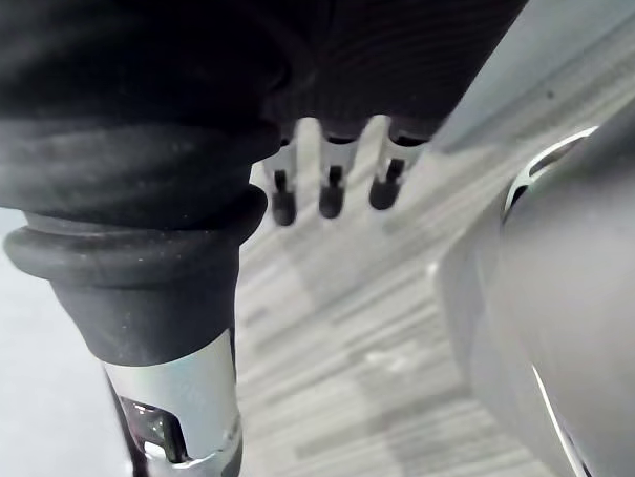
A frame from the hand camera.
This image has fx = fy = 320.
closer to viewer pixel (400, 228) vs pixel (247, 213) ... Pixel (247, 213).
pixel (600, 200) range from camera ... 15 cm.
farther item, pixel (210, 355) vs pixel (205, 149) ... Pixel (210, 355).
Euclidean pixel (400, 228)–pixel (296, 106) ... 55 cm.
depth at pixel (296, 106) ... 7 cm.
